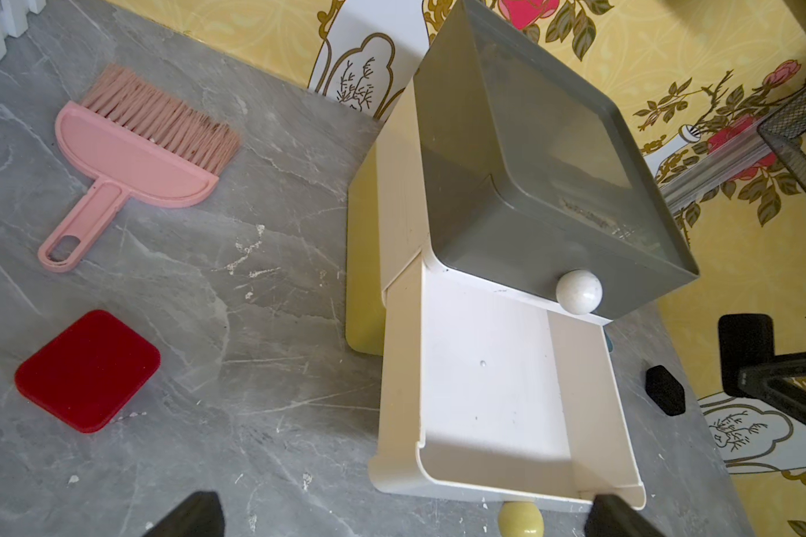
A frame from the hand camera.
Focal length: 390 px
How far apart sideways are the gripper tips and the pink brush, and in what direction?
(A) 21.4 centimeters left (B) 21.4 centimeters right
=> A
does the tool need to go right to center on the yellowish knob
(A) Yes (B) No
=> A
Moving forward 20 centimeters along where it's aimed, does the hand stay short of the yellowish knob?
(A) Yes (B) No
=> B
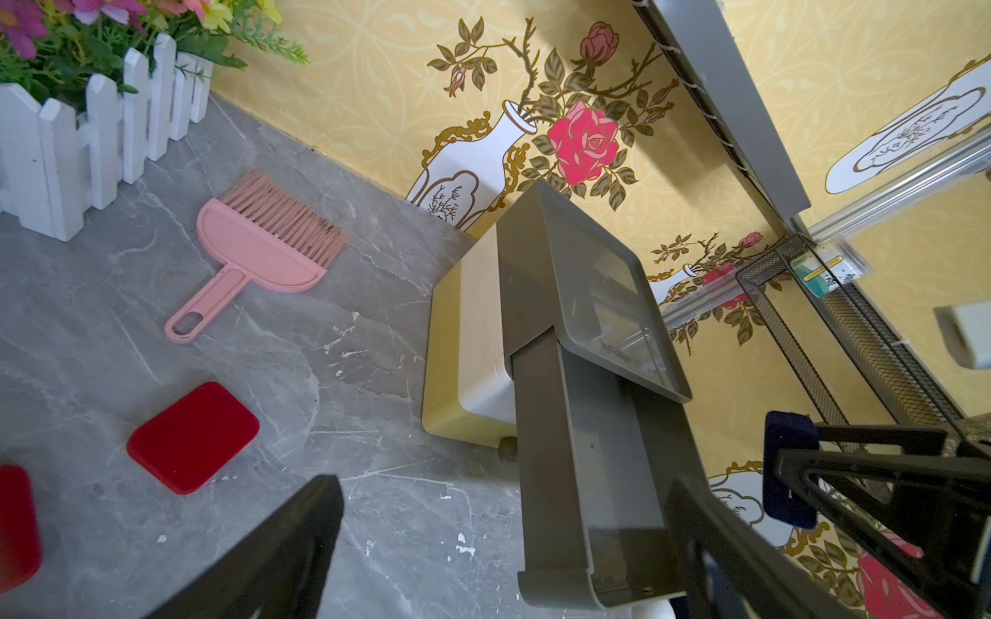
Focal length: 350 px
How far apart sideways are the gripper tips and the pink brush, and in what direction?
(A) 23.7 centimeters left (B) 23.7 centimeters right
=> A
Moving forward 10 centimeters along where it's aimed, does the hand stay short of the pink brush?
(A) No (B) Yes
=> B
